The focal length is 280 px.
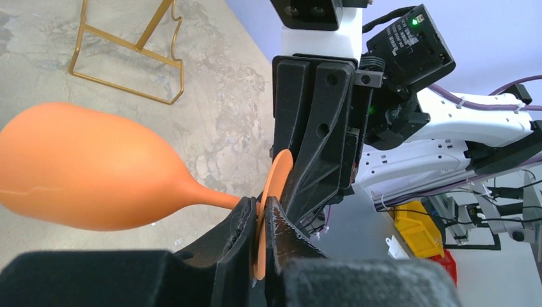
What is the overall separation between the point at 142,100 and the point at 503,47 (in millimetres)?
727

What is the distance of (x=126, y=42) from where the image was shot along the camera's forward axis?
41.6cm

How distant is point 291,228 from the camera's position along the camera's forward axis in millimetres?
96

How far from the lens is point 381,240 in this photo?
793 mm

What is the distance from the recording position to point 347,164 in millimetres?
217

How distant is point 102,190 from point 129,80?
1.190ft

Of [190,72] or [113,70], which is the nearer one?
[113,70]

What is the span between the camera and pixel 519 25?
1.794ft

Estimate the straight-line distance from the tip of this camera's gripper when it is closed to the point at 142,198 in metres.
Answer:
0.07

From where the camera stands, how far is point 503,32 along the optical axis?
0.56m

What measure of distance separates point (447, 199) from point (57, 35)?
1.42 meters

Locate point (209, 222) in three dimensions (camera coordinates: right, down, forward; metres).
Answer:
(-0.108, 0.110, 0.454)

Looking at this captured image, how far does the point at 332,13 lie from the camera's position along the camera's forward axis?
6.76 inches

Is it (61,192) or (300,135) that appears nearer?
(61,192)

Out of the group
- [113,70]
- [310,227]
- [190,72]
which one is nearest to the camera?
[113,70]

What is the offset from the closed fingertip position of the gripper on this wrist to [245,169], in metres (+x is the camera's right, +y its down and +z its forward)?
(-0.051, 0.001, 0.404)

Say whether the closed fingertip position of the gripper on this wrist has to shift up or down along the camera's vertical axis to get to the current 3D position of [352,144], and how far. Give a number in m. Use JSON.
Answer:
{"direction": "up", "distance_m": 0.033}

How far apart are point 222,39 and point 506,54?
0.63 meters

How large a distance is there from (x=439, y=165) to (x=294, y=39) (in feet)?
1.24

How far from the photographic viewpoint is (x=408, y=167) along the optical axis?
1.534 ft

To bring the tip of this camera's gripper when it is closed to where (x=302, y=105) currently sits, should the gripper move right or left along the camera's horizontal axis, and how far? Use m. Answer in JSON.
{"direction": "right", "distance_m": 0.027}

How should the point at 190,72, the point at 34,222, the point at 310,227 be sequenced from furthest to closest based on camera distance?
1. the point at 310,227
2. the point at 190,72
3. the point at 34,222

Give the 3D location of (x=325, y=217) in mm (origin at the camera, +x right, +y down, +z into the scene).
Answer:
(120, 145, 651)

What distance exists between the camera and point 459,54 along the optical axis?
61.0 centimetres

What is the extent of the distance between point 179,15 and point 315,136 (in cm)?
54.9

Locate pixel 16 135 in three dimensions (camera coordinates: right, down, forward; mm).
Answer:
(-139, -11, 146)
